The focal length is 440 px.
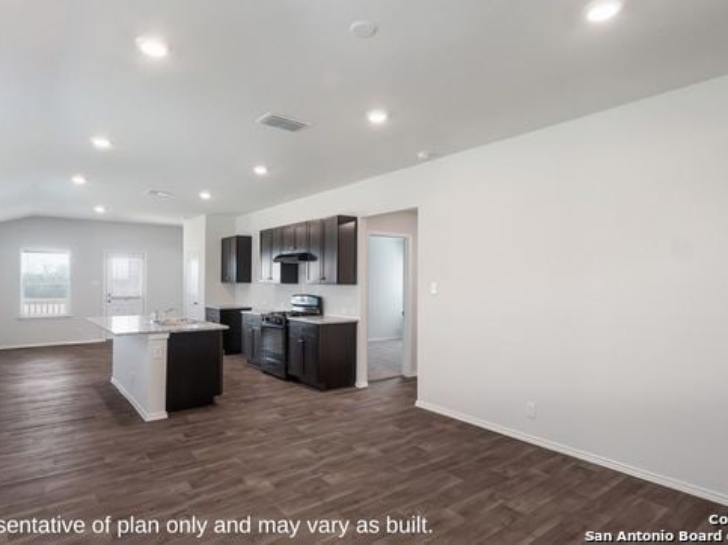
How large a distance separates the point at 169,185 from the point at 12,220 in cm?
532

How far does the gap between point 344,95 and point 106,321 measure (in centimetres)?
434

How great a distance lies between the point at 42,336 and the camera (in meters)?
9.03

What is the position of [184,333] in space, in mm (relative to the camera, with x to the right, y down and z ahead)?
(-1961, 665, 4744)

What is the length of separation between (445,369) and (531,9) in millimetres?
3461

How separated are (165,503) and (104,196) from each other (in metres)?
5.46

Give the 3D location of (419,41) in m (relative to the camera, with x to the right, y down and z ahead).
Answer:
(0.29, -1.24, 2.39)

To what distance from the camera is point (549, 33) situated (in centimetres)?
237

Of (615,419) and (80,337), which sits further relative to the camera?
(80,337)

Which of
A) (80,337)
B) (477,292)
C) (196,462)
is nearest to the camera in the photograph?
(196,462)

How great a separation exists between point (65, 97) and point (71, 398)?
3831mm

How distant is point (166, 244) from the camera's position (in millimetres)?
10625

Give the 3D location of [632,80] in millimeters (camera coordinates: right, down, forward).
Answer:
(1743, -1254, 2981)

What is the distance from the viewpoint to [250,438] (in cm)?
395

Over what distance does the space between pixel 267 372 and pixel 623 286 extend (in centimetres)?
493

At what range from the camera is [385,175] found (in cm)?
553

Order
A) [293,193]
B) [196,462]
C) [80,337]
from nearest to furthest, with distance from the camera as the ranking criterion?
[196,462] → [293,193] → [80,337]

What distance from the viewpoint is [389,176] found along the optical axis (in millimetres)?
5474

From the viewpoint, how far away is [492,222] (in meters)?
4.33

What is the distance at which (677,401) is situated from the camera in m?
3.16

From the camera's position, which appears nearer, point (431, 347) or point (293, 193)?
point (431, 347)

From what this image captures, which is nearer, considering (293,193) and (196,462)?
(196,462)

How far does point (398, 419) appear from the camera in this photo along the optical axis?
458cm
